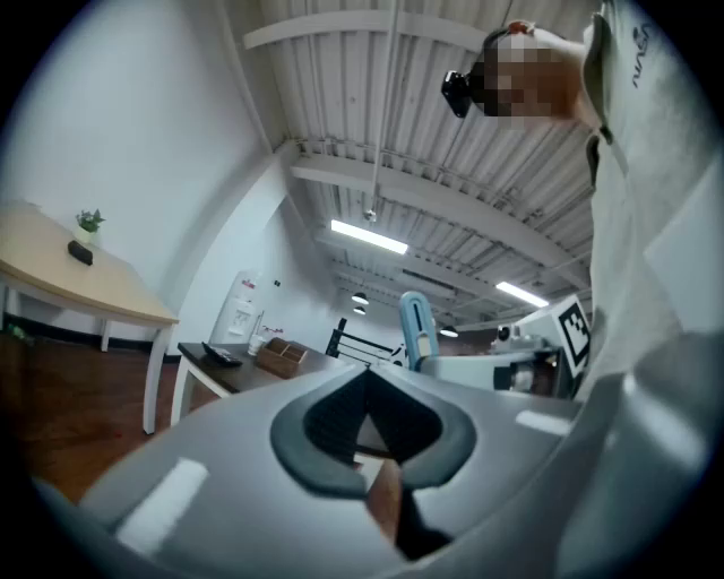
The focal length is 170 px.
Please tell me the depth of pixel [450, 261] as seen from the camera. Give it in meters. 2.992 m
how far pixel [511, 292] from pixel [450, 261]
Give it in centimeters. 120.8 cm
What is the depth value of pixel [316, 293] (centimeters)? 471.4 cm
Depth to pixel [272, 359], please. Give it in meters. 0.671 m
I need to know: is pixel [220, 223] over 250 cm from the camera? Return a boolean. false
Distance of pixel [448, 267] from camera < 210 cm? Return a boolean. false
